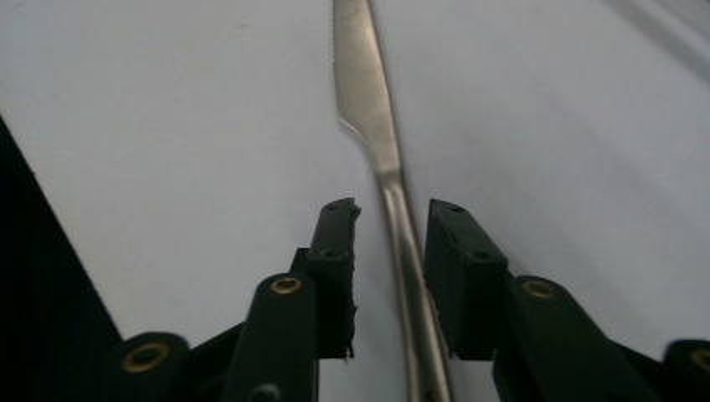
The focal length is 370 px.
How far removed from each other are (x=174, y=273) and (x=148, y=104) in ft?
0.247

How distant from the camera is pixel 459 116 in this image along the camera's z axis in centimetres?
14.4

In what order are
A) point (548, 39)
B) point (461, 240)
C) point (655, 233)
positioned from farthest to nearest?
1. point (548, 39)
2. point (655, 233)
3. point (461, 240)

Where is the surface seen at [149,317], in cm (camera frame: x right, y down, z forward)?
(-7.4, 4.2, 13.1)

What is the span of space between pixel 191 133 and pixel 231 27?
0.053m

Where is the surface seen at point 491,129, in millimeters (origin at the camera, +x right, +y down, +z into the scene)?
(53, -28, 142)

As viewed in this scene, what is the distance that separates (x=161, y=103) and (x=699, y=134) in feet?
0.704

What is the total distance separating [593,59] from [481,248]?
123 mm

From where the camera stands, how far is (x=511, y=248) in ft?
0.424

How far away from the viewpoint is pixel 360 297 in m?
0.128

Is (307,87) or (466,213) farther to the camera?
(307,87)

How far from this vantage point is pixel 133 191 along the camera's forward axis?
0.145 metres

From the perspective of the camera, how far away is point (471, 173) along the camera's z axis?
5.42 inches

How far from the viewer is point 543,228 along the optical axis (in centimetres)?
13.1

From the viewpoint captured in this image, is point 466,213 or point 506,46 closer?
point 466,213

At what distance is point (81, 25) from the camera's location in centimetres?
17.1

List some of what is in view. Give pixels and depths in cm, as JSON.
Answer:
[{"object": "knife", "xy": [369, 92], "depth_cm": 14.9}]

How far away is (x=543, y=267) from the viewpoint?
127mm
